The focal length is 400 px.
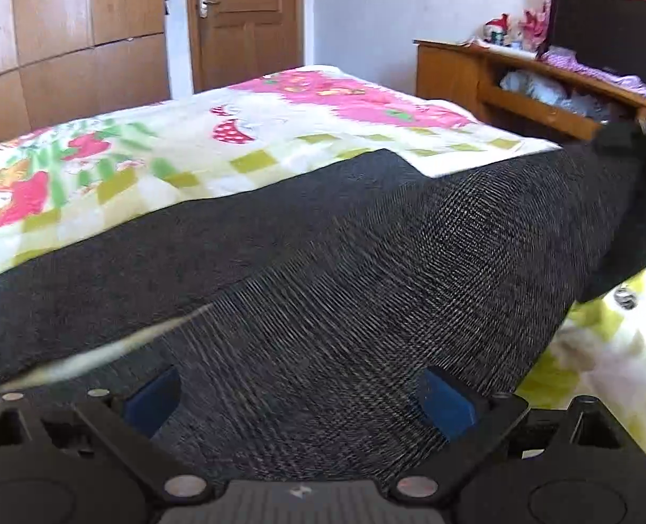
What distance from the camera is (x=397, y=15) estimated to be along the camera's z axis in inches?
83.99

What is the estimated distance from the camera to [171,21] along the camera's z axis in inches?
89.76

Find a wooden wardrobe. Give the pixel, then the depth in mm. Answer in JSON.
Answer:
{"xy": [22, 17], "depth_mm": 1328}

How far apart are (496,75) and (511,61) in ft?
0.41

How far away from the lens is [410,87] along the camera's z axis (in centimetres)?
226.2

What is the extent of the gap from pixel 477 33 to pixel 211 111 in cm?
166.5

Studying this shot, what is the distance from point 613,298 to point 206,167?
531 millimetres

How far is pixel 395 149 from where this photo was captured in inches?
22.39

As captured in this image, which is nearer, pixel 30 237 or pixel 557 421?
pixel 557 421

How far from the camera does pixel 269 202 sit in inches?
16.58

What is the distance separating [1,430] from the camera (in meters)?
0.06

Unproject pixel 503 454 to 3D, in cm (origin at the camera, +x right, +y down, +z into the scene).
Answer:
(4.0, 4.1, 7.2)

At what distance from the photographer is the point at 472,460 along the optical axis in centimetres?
6.6

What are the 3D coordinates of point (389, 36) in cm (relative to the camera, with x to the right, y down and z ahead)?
(45.3, -147.9, 226.2)

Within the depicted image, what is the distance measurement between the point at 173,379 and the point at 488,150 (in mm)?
668

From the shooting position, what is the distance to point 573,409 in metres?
0.08

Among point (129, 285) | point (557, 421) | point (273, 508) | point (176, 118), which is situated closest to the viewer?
point (273, 508)

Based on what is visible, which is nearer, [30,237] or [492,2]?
[30,237]
